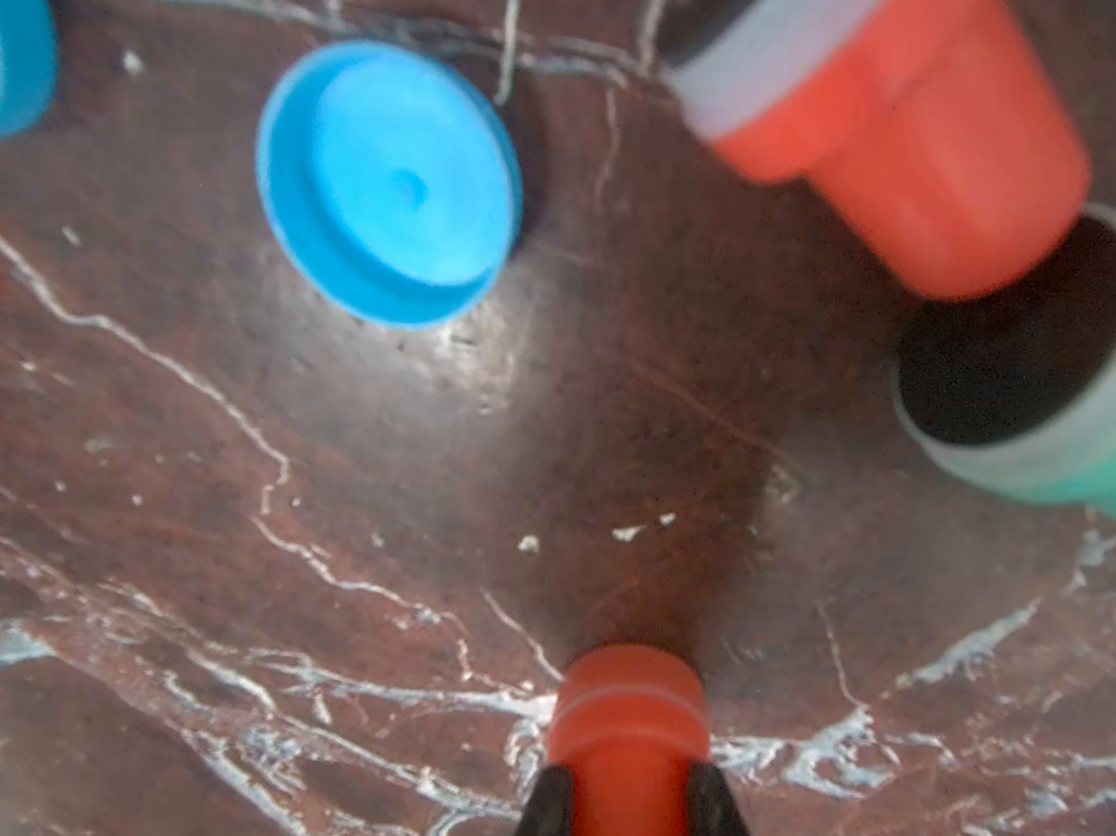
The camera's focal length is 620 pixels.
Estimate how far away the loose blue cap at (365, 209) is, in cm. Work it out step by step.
Physical span ≈ 2.7 cm
Edge pixels: (309, 281), (467, 81)
Apparent span = √((467 - 309)² + (281 - 81)²) = 255 px
Depth = focal length × physical span / apparent span = 620 × 2.7 / 255 = 6.6 cm
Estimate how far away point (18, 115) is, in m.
0.07
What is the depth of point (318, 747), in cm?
12.5
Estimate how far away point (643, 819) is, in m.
0.08
